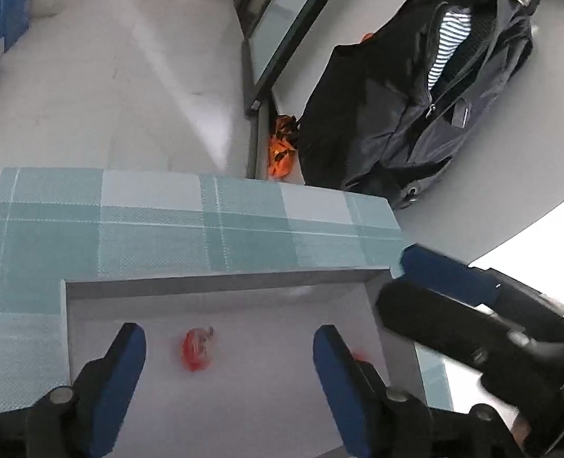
[request] Which is the more distant of the surface at column 120, row 395 and the black bag at pixel column 427, row 99?
[reply] The black bag at pixel column 427, row 99.
[request] Which is the more distant of the surface at column 81, row 225 and the grey tray at pixel column 218, row 283?
[reply] The surface at column 81, row 225.
[request] Which is the more distant of the surface at column 161, row 143 and the surface at column 239, row 427?
[reply] The surface at column 161, row 143.
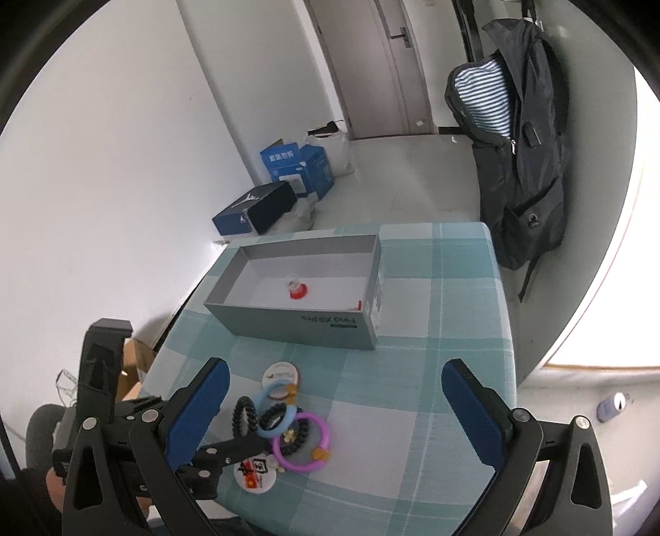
[request] Which is the more distant of the surface at column 189, row 274 and the grey box at pixel column 297, row 325?
[reply] The surface at column 189, row 274.
[request] Which is the more distant of the dark shoe box at pixel column 256, row 210 and the surface at column 307, row 71?
[reply] The surface at column 307, row 71.
[request] Which is the more distant of the dark backpack at pixel column 516, row 165 and the surface at column 404, row 106?
[reply] The surface at column 404, row 106.
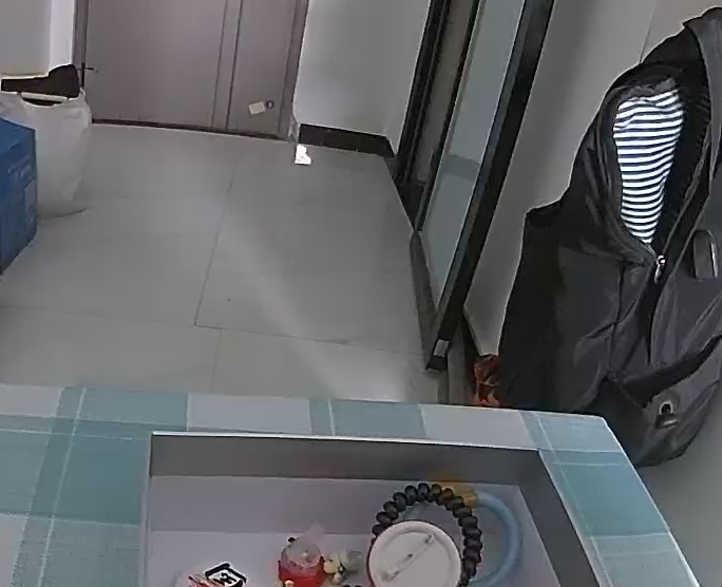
[request] Which is the more distant of the surface at column 70, row 207 and the surface at column 151, row 172?
[reply] The surface at column 151, row 172.
[request] Which is the more distant of the surface at column 676, row 485 and the surface at column 373, row 282?
[reply] The surface at column 373, row 282.
[request] Which is the more distant of the surface at column 543, row 284 and the surface at column 57, row 281?
[reply] The surface at column 57, row 281.
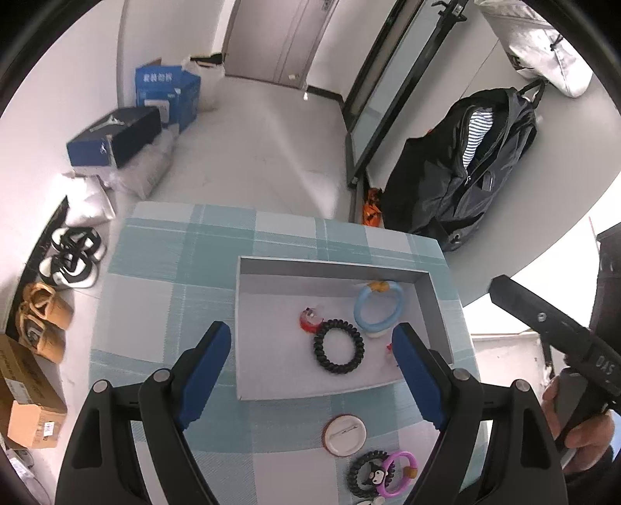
[request] Which is the more distant of the surface at column 508, row 260 and the surface at column 368, row 122?
[reply] The surface at column 368, row 122.
[request] Which is the more distant of the tray at pixel column 334, row 268 and the surface at column 465, row 385?
[reply] The tray at pixel column 334, row 268.
[request] Which is the more distant of the surface at column 211, row 173 and the woven checked cloth at pixel column 163, row 272?
[reply] The surface at column 211, row 173.
